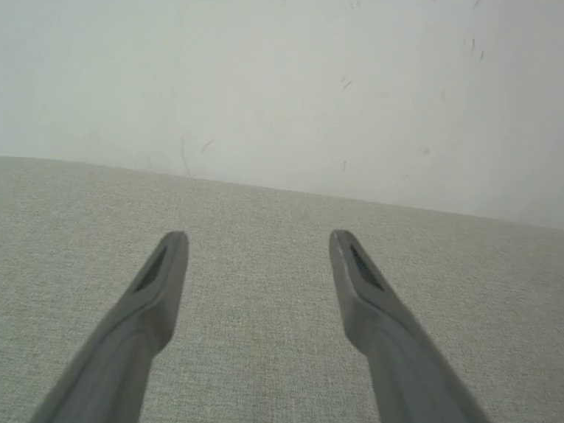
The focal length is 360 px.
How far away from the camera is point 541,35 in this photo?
1.625 feet

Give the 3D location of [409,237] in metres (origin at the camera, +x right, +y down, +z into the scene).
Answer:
(0.125, 0.025, 0.363)

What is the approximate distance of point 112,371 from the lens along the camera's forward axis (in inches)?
2.50

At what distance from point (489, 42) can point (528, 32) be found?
0.178ft

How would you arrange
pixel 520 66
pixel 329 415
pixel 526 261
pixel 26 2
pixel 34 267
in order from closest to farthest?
pixel 329 415 < pixel 34 267 < pixel 526 261 < pixel 26 2 < pixel 520 66

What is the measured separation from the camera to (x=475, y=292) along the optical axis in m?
0.306

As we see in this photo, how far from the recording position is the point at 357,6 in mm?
472

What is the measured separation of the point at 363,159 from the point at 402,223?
9.05 inches

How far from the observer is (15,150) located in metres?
0.578

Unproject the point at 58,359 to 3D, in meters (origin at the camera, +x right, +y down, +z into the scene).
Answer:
(-0.130, 0.086, 0.213)

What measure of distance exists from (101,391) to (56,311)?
21.9cm

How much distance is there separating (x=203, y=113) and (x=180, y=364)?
415 millimetres

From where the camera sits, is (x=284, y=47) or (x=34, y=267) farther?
(x=284, y=47)

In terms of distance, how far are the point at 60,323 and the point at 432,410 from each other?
24.3cm

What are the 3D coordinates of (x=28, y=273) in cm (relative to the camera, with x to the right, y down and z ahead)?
(-18.8, 4.6, 26.6)

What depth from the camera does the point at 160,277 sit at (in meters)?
0.084

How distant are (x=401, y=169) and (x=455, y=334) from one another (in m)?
0.385

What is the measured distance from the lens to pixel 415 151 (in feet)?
1.942

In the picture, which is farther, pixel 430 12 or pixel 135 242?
pixel 430 12

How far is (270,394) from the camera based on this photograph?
212 mm

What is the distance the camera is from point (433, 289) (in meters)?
0.300

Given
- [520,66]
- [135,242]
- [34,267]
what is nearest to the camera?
[34,267]

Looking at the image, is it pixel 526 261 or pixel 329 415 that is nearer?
pixel 329 415
